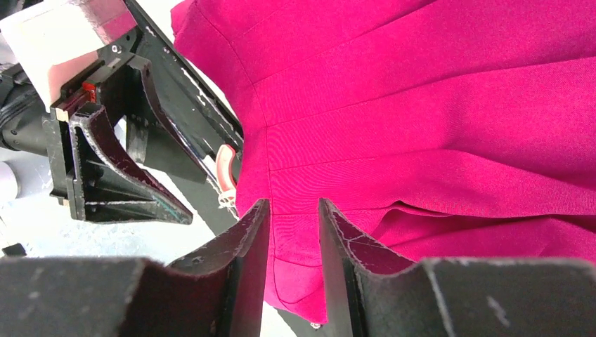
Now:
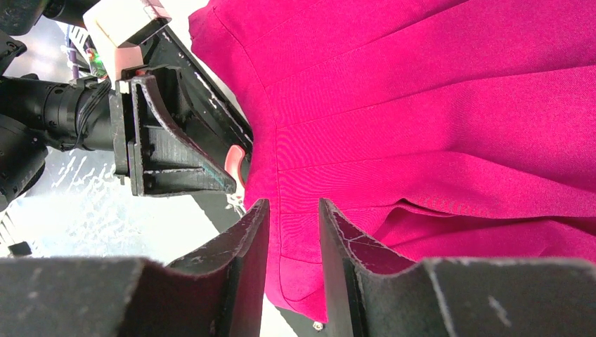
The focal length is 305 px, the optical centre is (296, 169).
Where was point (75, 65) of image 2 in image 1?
hidden
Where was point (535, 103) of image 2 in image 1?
[536, 97]
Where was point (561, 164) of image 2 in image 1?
[563, 161]
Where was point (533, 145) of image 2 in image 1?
[534, 141]
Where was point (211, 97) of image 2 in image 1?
[199, 93]
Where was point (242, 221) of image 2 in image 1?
on the gripper
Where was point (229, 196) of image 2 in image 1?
[220, 198]
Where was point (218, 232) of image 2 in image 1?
[215, 234]
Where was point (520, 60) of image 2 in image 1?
[521, 51]
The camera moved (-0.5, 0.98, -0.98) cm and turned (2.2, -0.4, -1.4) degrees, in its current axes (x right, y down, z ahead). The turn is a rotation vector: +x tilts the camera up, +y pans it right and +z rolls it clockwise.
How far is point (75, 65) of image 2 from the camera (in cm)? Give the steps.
In image 1: hidden, so can't triangulate
Depth ≈ 43.6 cm
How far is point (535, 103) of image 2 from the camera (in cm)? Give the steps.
In image 1: (536, 97)
Lens distortion: small
With the camera's turn undone = (536, 97) rotated by (-2.2, 0.4, 1.4) degrees = (539, 115)
Parallax in y = 115 − 103 = 12 px
Pixels from centre = 115 − 169 = -54 px
Depth = (focal length × move down − pixels from centre × move ahead) ÷ parallax = (305 × 0.98 − (-54) × (-0.98)) ÷ 12 = (298.9 − 52.92) ÷ 12 = 245.98 ÷ 12 = 20.5 cm
